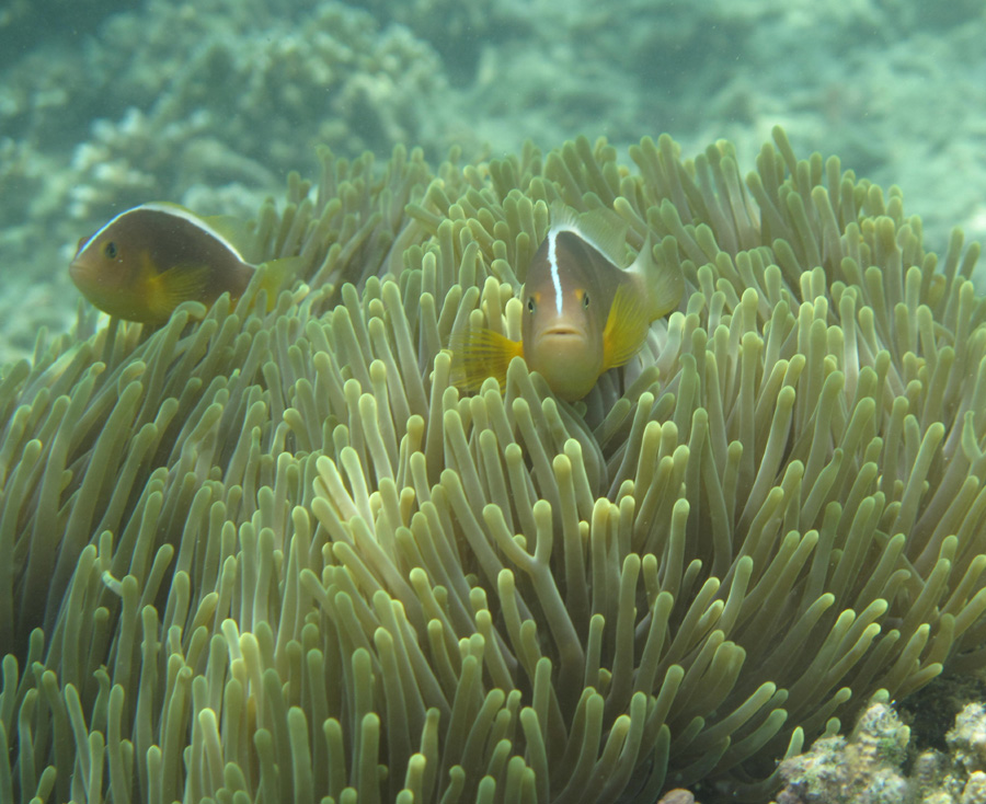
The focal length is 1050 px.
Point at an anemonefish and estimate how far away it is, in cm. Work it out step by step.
Pixel: (575, 309)
Edges: (466, 390), (650, 250)
Size in pixels = √((650 - 466)² + (390 - 250)²) = 231 px
True size ≈ 7.0 cm
Depth = focal length · true size / size in pixels = 1050 · 7.0 / 231 = 31.8 cm
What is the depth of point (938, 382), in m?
0.330
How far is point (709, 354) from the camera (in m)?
0.312
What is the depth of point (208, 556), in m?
0.315
